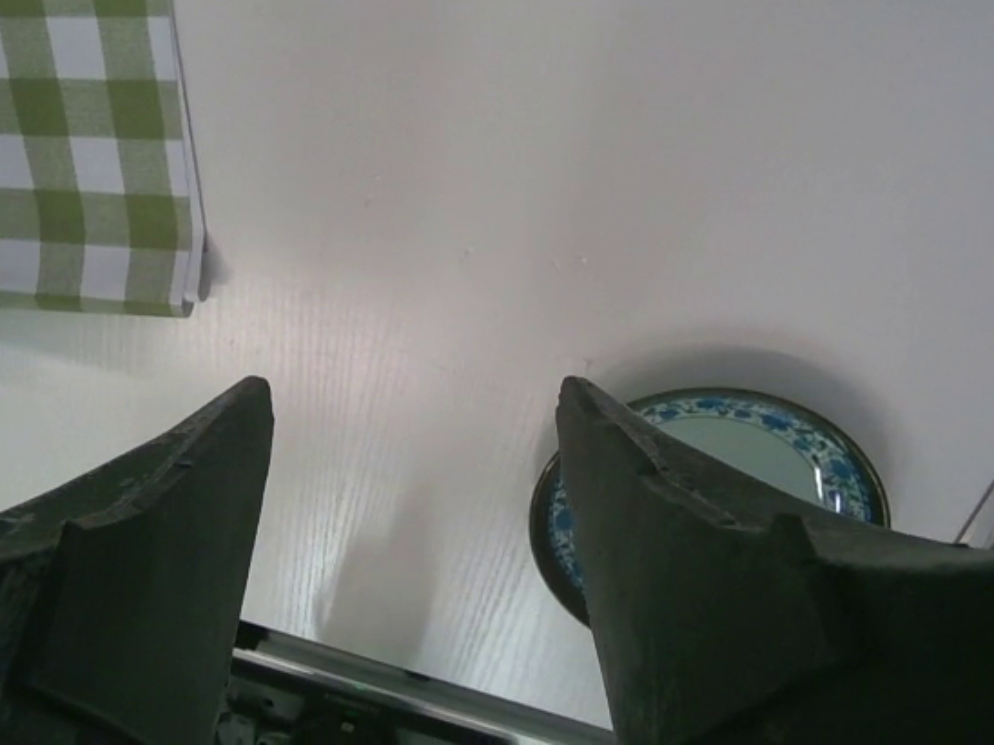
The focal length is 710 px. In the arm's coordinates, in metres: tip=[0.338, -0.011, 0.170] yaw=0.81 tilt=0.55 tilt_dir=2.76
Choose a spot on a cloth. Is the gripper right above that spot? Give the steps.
Cloth: at (13, 156)
Spot straight below the gripper: (496, 207)
Offset right in the image ~ -0.226 m
Offset up in the image ~ 0.013 m
Image right, in the arm's axes = (cos(yaw), sin(yaw)) = (cos(0.81), sin(0.81)) = (0.689, 0.724)
Image up, in the arm's axes = (-sin(yaw), cos(yaw)) = (-0.724, 0.689)
Move = offset right * image right + offset up * image up = -0.226 * (0.689, 0.724) + 0.013 * (-0.724, 0.689) = (-0.165, -0.155) m
Target = tip + move = (0.338, -0.011) + (-0.165, -0.155) = (0.173, -0.166) m
Length of the move = sqrt((-0.165)**2 + (-0.155)**2) = 0.226 m
Lined up (within 0.02 m)? 0.226 >= 0.02, so no
